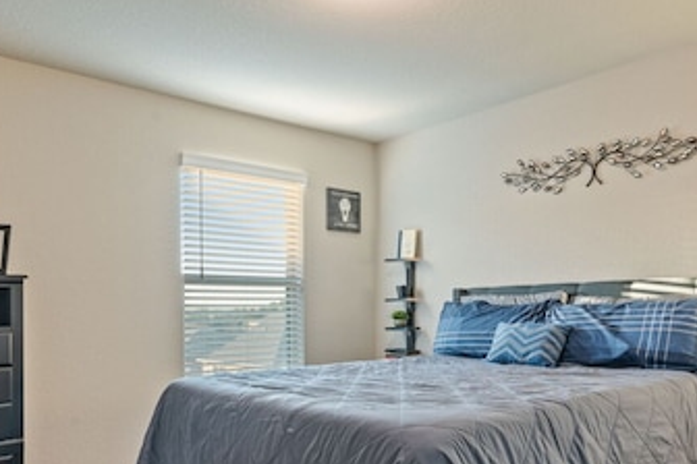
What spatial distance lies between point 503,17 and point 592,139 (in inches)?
40.3

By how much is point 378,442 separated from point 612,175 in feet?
8.17

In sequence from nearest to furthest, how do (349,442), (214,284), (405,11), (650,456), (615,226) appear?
(349,442), (650,456), (405,11), (615,226), (214,284)

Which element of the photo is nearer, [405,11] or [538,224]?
[405,11]

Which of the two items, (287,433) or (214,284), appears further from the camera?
(214,284)

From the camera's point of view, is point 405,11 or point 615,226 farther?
point 615,226

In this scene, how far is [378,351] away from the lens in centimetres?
467

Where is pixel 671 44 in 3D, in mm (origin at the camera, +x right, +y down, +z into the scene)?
(1622, -924, 3076)

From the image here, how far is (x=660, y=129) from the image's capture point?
10.3 ft

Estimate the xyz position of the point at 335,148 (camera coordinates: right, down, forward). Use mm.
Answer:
(-96, -609, 4614)

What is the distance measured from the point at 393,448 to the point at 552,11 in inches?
85.6

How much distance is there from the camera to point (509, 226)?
382cm

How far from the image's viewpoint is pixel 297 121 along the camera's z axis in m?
4.30

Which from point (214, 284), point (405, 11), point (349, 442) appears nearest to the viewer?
point (349, 442)

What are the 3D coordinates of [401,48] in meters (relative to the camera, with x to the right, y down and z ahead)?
(0.27, -0.91, 3.14)

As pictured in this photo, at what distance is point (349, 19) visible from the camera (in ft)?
9.31

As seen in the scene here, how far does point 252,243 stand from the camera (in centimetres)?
404

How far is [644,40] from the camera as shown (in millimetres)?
3032

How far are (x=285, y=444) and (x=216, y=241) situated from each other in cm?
234

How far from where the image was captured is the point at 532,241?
368cm

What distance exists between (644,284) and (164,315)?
271cm

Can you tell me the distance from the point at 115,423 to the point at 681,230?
323 cm

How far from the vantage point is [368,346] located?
461cm
